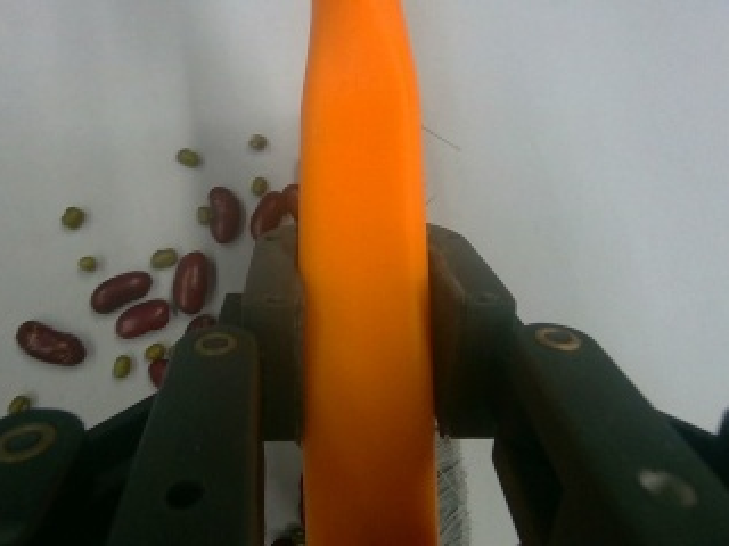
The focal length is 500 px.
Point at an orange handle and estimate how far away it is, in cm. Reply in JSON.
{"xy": [363, 260], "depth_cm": 7.4}
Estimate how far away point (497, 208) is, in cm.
16.2
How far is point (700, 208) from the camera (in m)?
0.189
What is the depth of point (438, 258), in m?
0.087
